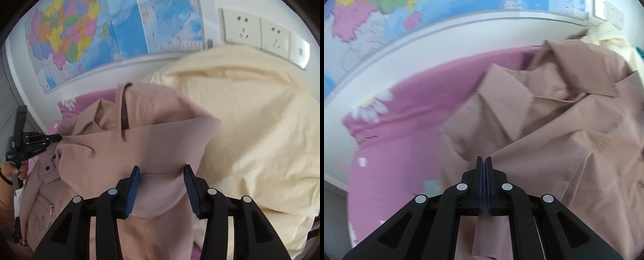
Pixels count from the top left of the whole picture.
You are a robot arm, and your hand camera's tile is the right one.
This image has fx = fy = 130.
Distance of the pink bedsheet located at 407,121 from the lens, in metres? Close to 0.279 m.
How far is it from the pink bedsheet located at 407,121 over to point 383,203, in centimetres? Straight line: 19.2 cm.
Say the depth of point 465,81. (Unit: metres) It's 0.267 m away.
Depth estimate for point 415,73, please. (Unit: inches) Depth: 9.0 in.
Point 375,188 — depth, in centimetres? Somewhere near 17.7 cm.
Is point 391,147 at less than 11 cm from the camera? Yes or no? No.
